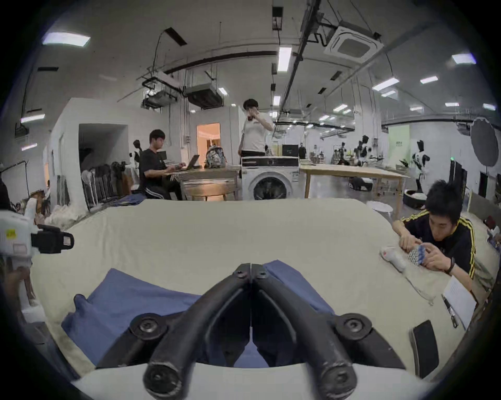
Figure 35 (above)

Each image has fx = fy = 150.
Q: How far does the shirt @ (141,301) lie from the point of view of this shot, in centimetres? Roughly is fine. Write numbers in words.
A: Twenty-six centimetres
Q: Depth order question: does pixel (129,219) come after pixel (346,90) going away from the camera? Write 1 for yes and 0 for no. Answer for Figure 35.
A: 0
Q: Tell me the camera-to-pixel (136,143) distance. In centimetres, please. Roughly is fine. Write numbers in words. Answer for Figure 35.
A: Two hundred ninety-four centimetres
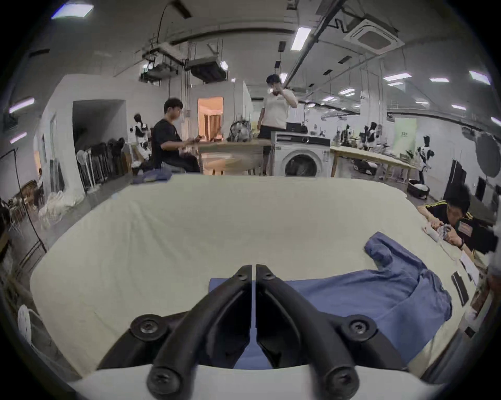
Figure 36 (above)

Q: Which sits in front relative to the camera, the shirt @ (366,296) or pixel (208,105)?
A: The shirt @ (366,296)
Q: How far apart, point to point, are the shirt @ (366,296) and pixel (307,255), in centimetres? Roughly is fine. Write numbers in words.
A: Twenty centimetres
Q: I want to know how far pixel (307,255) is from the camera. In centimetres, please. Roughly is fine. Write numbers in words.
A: Thirty-seven centimetres
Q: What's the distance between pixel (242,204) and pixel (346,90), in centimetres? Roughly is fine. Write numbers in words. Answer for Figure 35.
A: Seven hundred ninety centimetres
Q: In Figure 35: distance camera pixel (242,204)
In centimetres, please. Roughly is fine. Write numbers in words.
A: Ninety-seven centimetres
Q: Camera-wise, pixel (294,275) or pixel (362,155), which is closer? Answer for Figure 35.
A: Pixel (294,275)
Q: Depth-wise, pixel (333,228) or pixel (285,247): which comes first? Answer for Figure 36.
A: Pixel (285,247)
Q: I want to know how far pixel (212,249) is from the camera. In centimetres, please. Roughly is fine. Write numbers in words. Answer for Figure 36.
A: Thirty-eight centimetres
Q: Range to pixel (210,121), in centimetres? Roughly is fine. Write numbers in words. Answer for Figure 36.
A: Five hundred seventy-four centimetres
